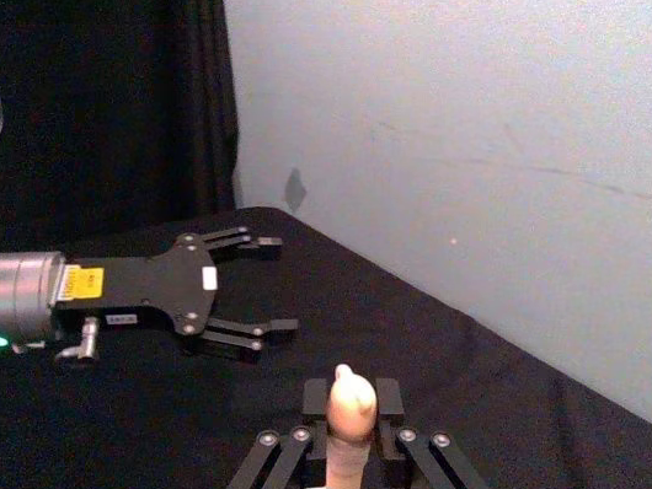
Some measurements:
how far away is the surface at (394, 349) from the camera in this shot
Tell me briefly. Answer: The depth of the surface at (394, 349) is 47.4 centimetres.
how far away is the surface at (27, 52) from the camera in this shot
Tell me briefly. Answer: The depth of the surface at (27, 52) is 75.5 centimetres.
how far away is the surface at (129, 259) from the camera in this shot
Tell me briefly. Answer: The depth of the surface at (129, 259) is 32.7 centimetres.
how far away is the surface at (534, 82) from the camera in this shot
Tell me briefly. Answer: The depth of the surface at (534, 82) is 40.8 centimetres.
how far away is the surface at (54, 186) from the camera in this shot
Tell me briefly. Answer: The depth of the surface at (54, 186) is 84.3 centimetres.
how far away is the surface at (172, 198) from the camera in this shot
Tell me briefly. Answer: The depth of the surface at (172, 198) is 96.1 centimetres.
